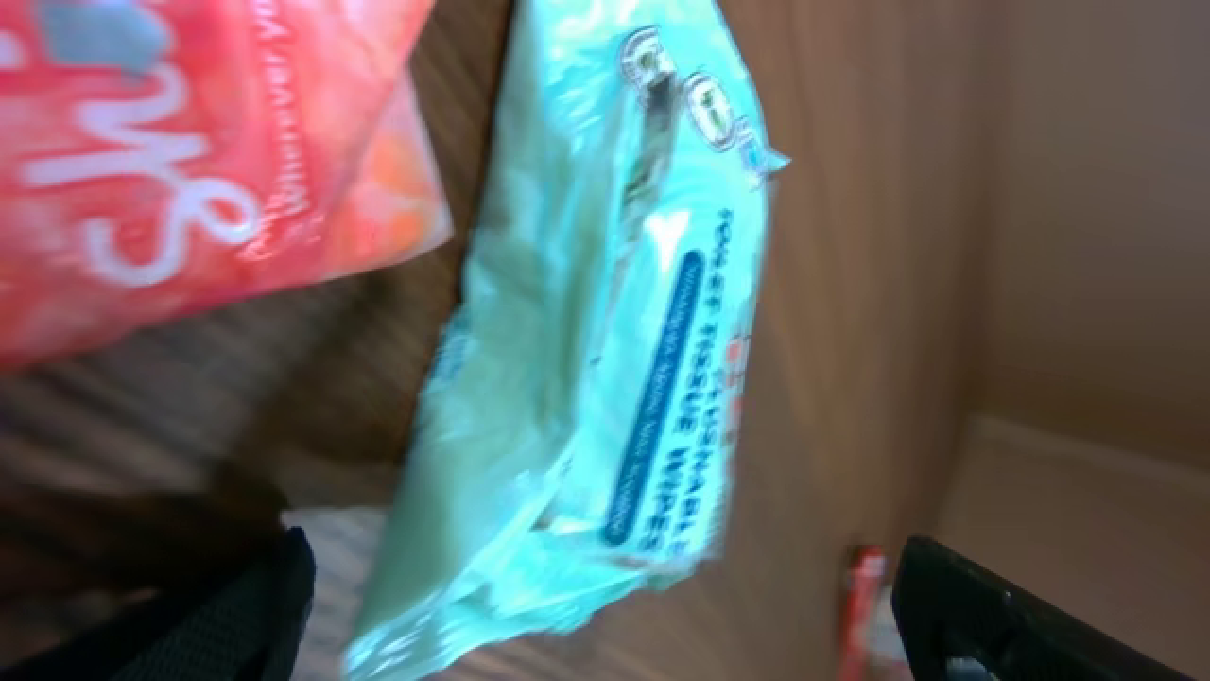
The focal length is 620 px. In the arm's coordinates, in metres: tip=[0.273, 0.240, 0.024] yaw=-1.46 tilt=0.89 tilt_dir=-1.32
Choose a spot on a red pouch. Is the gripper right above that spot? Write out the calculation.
Red pouch: at (171, 154)
Where the gripper would land: (582, 555)
Offset right in the picture ≈ -0.044 m
Offset up in the picture ≈ 0.061 m
Picture right, in the arm's axes = (cos(yaw), sin(yaw)) = (cos(-1.46), sin(-1.46)) = (0.111, -0.994)
Picture up, in the arm's axes = (-sin(yaw), cos(yaw)) = (0.994, 0.111)
Move = offset right × picture right + offset up × picture up = -0.044 × (0.111, -0.994) + 0.061 × (0.994, 0.111) = (0.056, 0.051) m
Goal = tip + move = (0.273, 0.240) + (0.056, 0.051) = (0.329, 0.291) m
Length of the move = √(0.056² + 0.051²) = 0.076 m
Lined up (within 0.02 m)? 0.076 ≥ 0.02, so no
